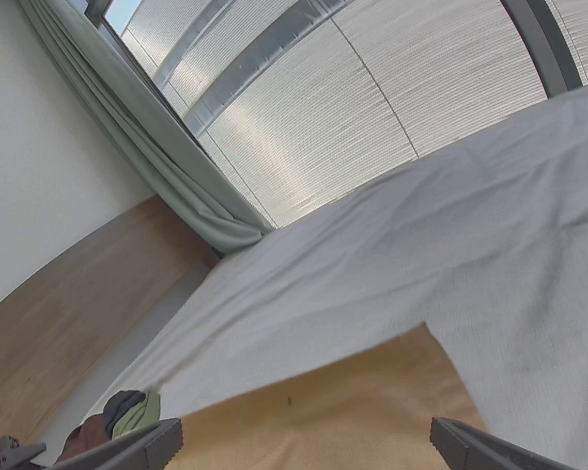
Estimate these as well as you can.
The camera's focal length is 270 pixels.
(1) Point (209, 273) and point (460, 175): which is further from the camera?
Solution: point (209, 273)
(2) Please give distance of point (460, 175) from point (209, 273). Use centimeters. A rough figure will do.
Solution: 111
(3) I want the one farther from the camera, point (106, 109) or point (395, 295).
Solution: point (106, 109)
